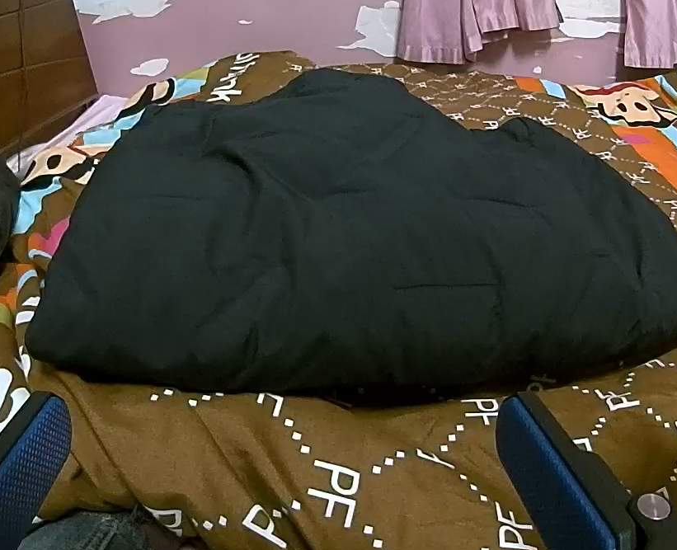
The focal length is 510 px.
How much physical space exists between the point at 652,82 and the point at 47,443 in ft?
5.512

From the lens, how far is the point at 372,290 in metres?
0.272

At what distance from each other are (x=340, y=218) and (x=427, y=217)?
0.171ft

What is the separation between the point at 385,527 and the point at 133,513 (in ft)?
0.428

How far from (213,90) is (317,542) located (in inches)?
40.53

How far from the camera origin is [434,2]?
1247 millimetres

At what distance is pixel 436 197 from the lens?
30.6 cm

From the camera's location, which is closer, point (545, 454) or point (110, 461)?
point (545, 454)

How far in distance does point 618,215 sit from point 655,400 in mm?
167

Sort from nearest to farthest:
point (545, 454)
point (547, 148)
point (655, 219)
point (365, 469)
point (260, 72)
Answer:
point (545, 454) → point (365, 469) → point (655, 219) → point (547, 148) → point (260, 72)

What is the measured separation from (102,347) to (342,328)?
124 millimetres

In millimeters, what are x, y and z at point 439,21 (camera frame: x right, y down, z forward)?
(300, -699, 1271)

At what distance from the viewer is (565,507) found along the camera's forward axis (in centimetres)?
7.8

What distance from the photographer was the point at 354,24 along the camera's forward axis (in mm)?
1341

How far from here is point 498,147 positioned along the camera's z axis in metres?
0.413

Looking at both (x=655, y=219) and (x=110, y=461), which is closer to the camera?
(x=110, y=461)

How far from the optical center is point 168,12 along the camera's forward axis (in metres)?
1.299

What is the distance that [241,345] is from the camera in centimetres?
25.0

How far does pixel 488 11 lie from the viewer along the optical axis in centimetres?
121.7

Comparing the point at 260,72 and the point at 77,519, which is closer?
the point at 77,519

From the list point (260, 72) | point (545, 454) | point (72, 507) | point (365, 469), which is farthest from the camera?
point (260, 72)

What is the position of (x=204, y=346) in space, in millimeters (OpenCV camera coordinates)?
(-66, 36, 245)

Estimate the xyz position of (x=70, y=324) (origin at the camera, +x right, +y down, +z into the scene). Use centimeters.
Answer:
(-13.3, 2.6, 22.6)
